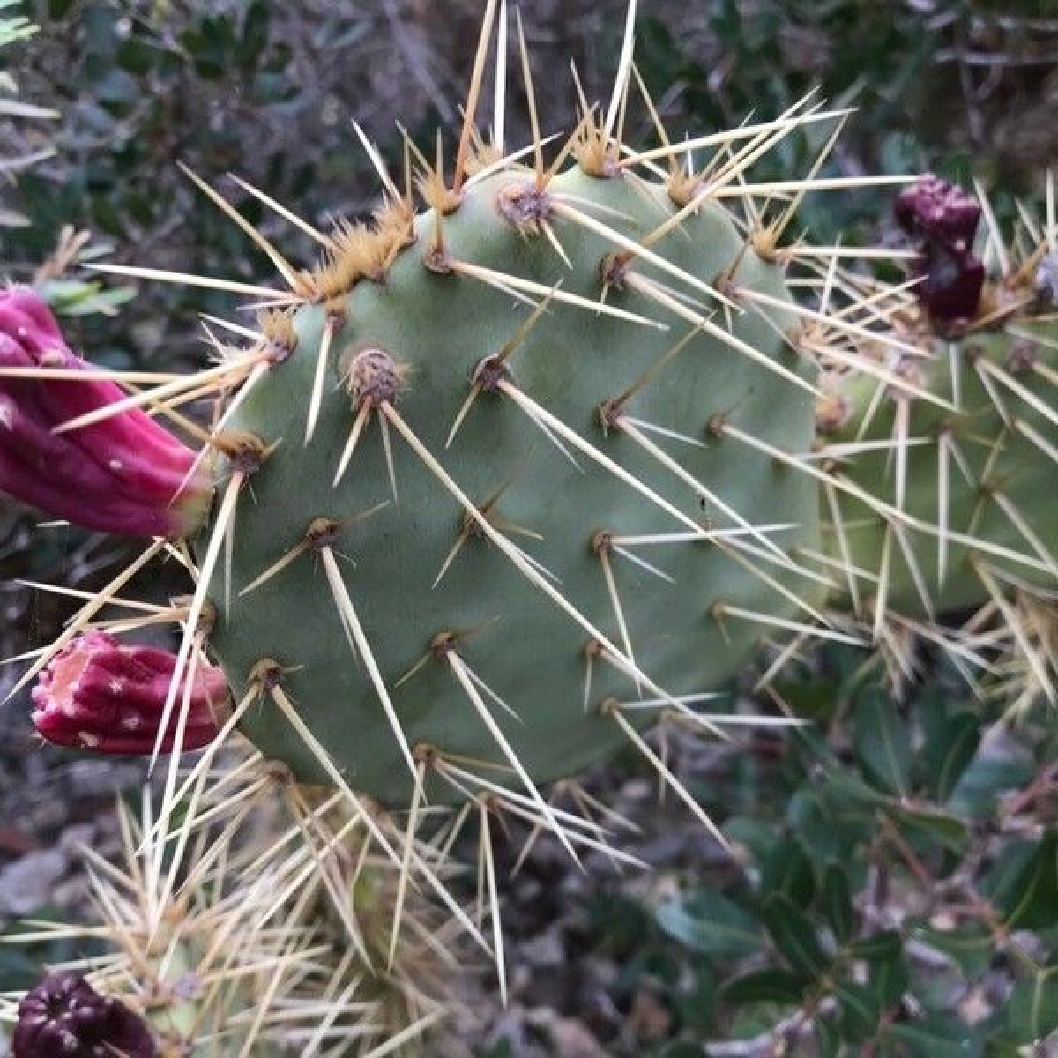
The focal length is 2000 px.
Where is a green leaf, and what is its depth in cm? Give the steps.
Location: (711, 924)
Edge pixels: (658, 910), (762, 940)
Size in pixels = sqrt((762 - 658)^2 + (940 - 910)^2) = 108 px
Actual size: about 3.2 cm
Depth = focal length * actual size / size in pixels = 2000 * 3.2 / 108 = 59.3 cm
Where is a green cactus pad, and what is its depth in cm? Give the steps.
Location: (522, 496)
Edge pixels: (268, 755), (745, 247)
Size in pixels = sqrt((745 - 268)^2 + (755 - 247)^2) = 697 px
Actual size: about 15.7 cm
Depth = focal length * actual size / size in pixels = 2000 * 15.7 / 697 = 45.1 cm
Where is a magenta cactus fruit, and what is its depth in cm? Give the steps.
Location: (122, 697)
Edge pixels: (32, 692), (226, 706)
Size in pixels = sqrt((226 - 32)^2 + (706 - 692)^2) = 195 px
Actual size: about 4.2 cm
Depth = focal length * actual size / size in pixels = 2000 * 4.2 / 195 = 43.1 cm
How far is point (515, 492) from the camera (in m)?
0.450
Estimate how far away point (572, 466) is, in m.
0.461
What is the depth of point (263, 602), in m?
0.432
